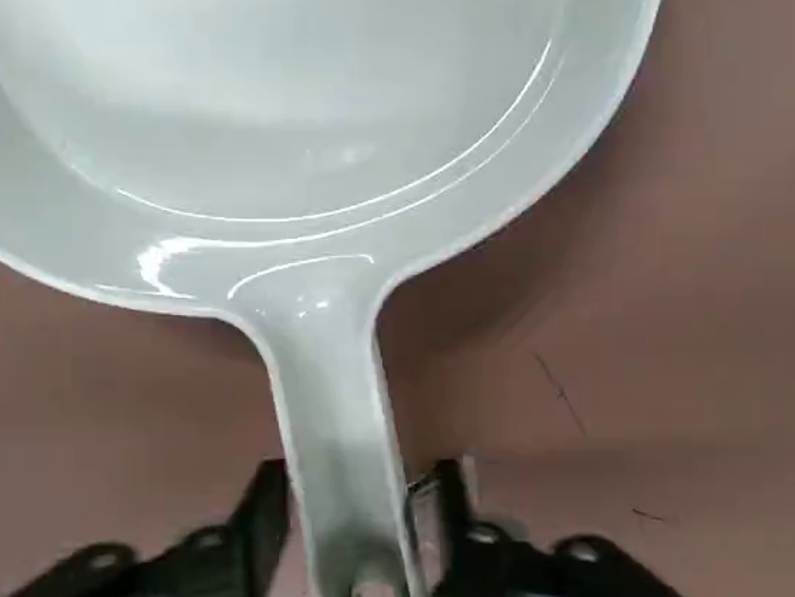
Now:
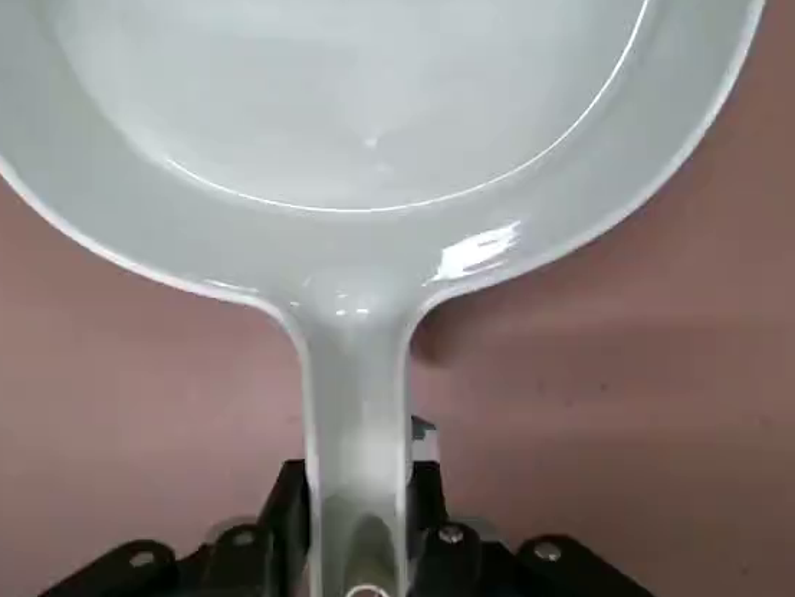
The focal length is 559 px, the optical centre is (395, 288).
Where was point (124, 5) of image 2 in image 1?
out of view
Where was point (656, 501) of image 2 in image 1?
[711, 226]
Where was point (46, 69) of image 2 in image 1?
out of view
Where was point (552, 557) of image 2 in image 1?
on the gripper
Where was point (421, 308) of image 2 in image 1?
moved
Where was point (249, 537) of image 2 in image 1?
on the gripper
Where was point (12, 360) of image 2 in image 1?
out of view
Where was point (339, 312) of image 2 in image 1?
moved
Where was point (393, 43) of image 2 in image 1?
out of view
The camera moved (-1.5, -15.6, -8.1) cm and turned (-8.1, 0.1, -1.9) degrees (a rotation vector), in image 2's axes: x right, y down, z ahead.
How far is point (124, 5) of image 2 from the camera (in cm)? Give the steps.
Match in image 1: out of view, so can't triangulate
Depth ≈ 17.8 cm
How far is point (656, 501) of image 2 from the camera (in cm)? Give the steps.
Match in image 1: (711, 226)
Lens distortion: small
Without the rotation = (711, 226) rotated by (8.1, -0.1, 1.9) degrees = (721, 155)
Disparity in y = 155 − 501 = -346 px
Pixels from centre = 155 − 288 = -133 px
Depth = (focal length × move down − pixels from centre × move ahead) ÷ disparity = (559 × (-15.6) − (-133) × (-8.1)) ÷ (-346) = (-8720.4 − 1077.3) ÷ (-346) = -9797.7 ÷ (-346) = 28.3 cm
